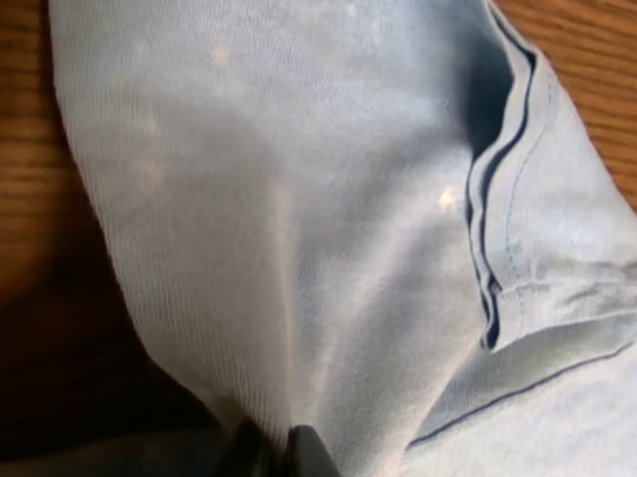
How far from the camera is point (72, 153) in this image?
0.11m

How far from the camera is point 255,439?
3.23 inches

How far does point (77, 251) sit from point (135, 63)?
1.74 inches

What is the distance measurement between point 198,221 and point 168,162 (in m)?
0.01

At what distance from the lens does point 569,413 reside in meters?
0.20

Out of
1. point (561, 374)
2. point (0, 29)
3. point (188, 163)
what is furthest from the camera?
point (561, 374)

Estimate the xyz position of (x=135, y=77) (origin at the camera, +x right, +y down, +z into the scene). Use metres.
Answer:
(-0.039, -0.034, 0.112)

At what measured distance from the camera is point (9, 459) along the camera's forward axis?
0.13m

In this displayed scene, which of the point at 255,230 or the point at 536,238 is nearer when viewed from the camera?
the point at 255,230

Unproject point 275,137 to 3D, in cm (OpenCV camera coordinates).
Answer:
(-1.1, -2.4, 13.0)

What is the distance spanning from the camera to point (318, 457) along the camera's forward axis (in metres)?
0.08

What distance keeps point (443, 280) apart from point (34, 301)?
0.11 m

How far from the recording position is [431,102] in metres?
0.14

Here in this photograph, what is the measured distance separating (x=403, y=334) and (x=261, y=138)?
7.0 cm

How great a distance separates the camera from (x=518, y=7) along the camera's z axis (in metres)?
0.14

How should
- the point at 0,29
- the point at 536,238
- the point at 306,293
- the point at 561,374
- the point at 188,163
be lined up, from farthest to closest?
the point at 561,374
the point at 536,238
the point at 306,293
the point at 188,163
the point at 0,29

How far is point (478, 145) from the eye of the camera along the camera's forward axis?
0.15m

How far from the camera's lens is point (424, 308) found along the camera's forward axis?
0.16 metres

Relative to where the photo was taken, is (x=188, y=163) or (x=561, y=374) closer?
(x=188, y=163)

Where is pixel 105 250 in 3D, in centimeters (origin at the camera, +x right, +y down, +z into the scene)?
(-5.0, 0.3, 12.3)

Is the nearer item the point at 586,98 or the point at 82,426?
the point at 82,426

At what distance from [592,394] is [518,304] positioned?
60 mm

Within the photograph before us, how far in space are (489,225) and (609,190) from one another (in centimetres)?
4.5
